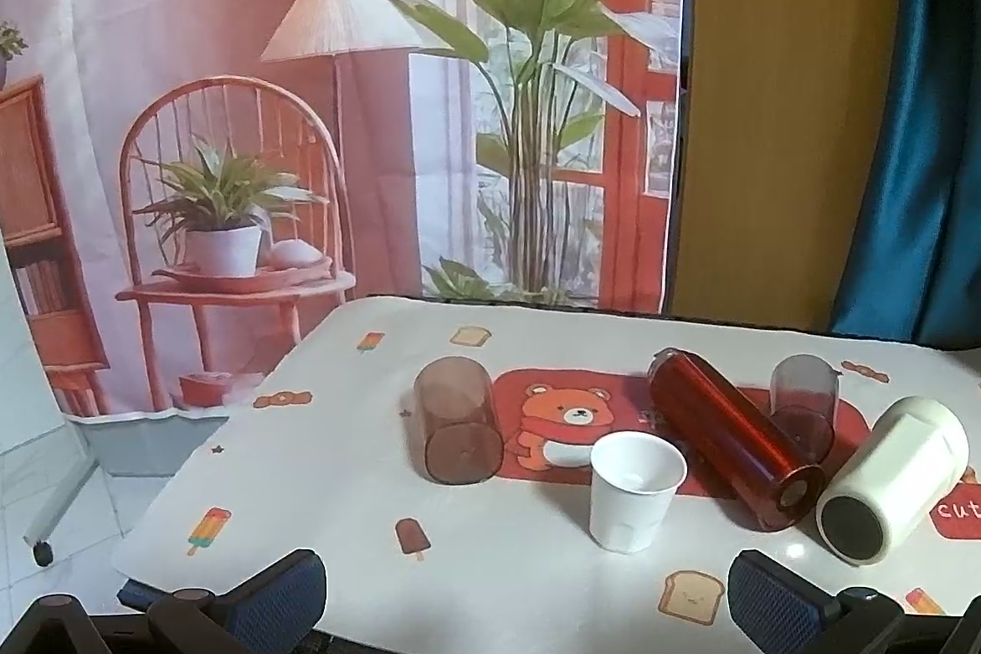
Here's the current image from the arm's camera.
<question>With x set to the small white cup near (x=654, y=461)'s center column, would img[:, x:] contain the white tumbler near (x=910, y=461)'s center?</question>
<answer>yes</answer>
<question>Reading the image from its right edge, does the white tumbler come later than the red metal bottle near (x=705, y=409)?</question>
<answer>no</answer>
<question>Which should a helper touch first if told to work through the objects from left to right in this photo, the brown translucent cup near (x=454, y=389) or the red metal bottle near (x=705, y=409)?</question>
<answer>the brown translucent cup</answer>
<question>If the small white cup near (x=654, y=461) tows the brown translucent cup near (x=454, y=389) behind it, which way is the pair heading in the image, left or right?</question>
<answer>right</answer>
